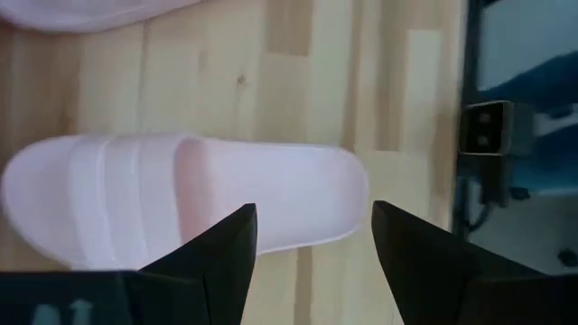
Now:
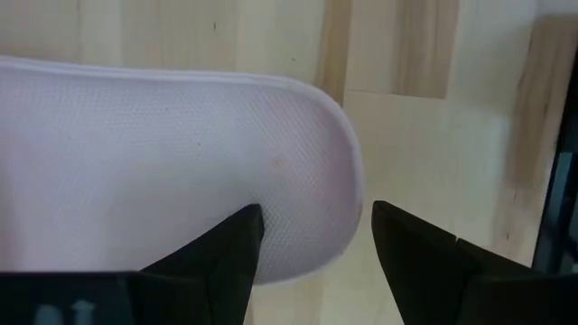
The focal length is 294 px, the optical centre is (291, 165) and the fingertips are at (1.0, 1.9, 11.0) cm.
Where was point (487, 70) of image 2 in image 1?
[415, 139]
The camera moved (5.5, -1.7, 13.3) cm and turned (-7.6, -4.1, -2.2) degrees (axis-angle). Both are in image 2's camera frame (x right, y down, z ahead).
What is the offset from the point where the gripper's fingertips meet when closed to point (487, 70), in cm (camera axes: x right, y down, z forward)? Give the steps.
Match in image 1: (415, 139)
Lens distortion: small
Corrected for the turn = (415, 139) rotated by (7.6, 4.1, 2.2) degrees = (445, 103)
Disparity in x = 445 − 487 = -42 px
Pixels from centre = 445 − 291 = 154 px
Depth = (focal length × move right − pixels from centre × move ahead) ÷ disparity = (294 × 5.5 − 154 × 13.3) ÷ (-42) = (1617 − 2048.2) ÷ (-42) = -431.2 ÷ (-42) = 10.3 cm
Right of the camera = (x − centre x) × depth ÷ focal length = (487 − 291) × 10.3 ÷ 294 = 6.9 cm
Down from the camera = (y − centre y) × depth ÷ focal length = (70 − 165) × 10.3 ÷ 294 = -3.3 cm
From the fingertips = (right, down, depth) − fingertips = (6.9, -3.3, 10.3) − (1.0, 1.9, 11.0) = (5.9, -5.2, -0.7) cm
Would the fingertips close on that exact spot? no
